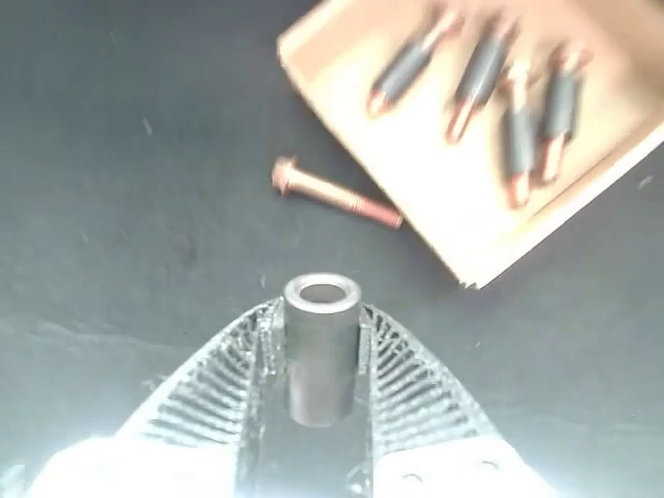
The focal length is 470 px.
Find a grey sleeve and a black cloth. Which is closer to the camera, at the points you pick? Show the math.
Grey sleeve: pixel (320, 363), depth ≈ 12.2 cm
Black cloth: pixel (125, 155), depth ≈ 28.1 cm
Comparison: 12.2 < 28.1
Answer: grey sleeve
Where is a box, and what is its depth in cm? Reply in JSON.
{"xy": [436, 176], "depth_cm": 25.6}
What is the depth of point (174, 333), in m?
0.27
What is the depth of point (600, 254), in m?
0.25
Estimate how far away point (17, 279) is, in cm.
28.6
